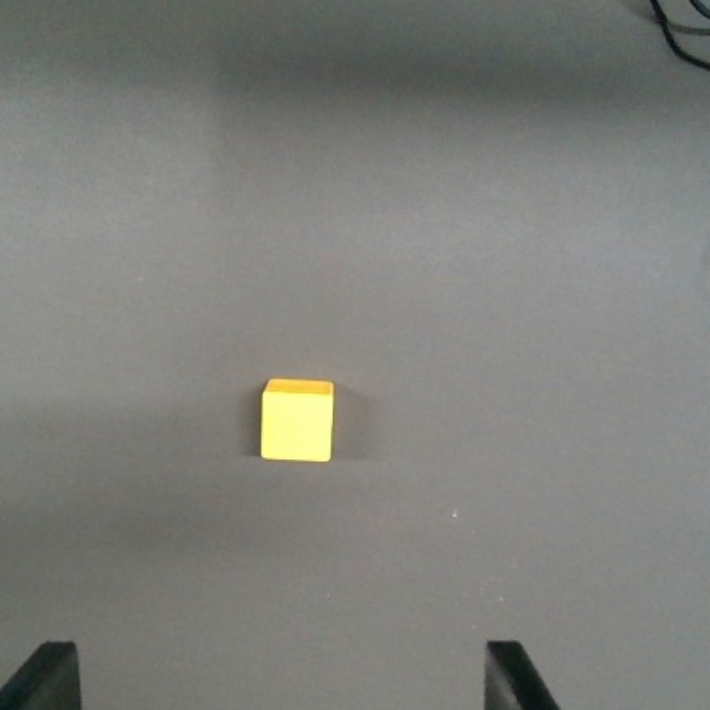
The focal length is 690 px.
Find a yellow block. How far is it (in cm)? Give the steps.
Pixel: (295, 405)
Edge pixels: (262, 420), (331, 420)
Span in pixels = 331 - 262 = 69 px
Physical span ≈ 5.0 cm
Distance = focal length × physical span / span in pixels = 690 × 5.0 / 69 = 50.0 cm
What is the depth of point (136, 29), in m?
0.484
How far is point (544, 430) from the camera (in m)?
0.550
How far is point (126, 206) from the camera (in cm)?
51.3
